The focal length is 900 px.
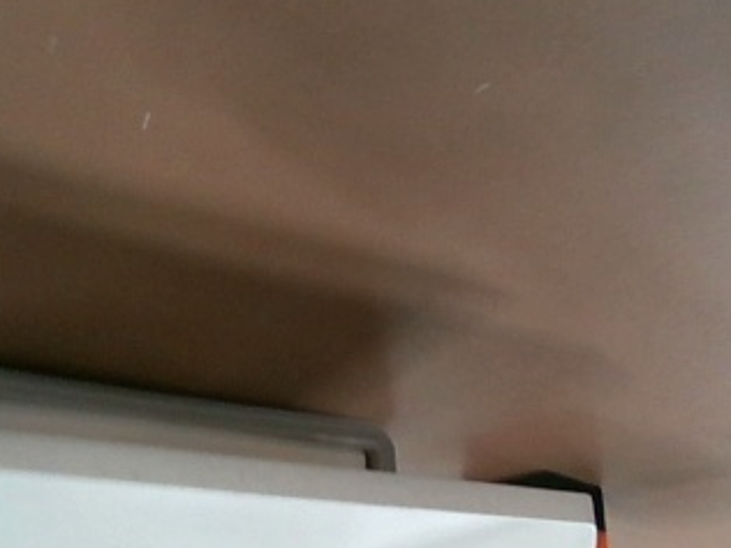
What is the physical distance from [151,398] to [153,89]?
0.24 metres

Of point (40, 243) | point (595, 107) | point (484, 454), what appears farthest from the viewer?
point (484, 454)

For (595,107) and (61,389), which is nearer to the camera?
(595,107)

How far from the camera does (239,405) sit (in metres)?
0.48

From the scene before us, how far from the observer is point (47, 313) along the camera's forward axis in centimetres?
37.9

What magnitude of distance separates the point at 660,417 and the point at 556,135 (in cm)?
28.6

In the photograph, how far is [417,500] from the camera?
33.7 centimetres

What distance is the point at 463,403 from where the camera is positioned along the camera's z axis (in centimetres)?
48.1

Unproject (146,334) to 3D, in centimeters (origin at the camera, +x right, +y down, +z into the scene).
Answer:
(-9.7, 2.7, 39.9)

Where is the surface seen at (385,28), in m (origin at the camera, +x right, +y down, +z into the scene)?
(0.005, -0.060, 0.226)

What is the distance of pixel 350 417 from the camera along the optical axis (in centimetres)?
50.4

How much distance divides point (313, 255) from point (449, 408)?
189 millimetres

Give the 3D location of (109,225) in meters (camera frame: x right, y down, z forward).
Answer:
(-0.089, -0.017, 0.314)

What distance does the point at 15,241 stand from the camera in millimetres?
325

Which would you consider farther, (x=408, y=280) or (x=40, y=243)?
(x=408, y=280)

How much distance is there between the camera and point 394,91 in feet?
0.81

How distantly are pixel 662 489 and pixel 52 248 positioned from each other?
48.9cm

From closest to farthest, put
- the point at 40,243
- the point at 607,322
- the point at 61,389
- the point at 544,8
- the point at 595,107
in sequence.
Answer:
the point at 544,8 < the point at 595,107 < the point at 40,243 < the point at 607,322 < the point at 61,389

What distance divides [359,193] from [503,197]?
47 mm

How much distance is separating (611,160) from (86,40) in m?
0.15

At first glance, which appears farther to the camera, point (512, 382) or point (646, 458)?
point (646, 458)

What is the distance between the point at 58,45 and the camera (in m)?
0.23

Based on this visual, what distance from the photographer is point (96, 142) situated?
0.27 meters
